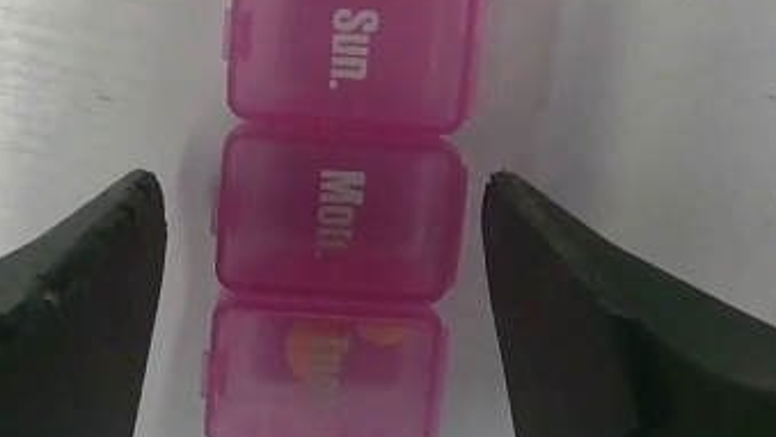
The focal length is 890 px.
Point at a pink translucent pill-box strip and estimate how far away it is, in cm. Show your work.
Location: (333, 383)
Endpoints: (205, 374), (440, 388)
Size in the image = sqrt((440 - 205)^2 + (388 - 374)^2) = 235 px
True size: about 3.9 cm
Depth = focal length * true size / size in the image = 890 * 3.9 / 235 = 14.8 cm
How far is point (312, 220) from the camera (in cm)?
14.3
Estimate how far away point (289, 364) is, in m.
0.145
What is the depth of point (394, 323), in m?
0.146
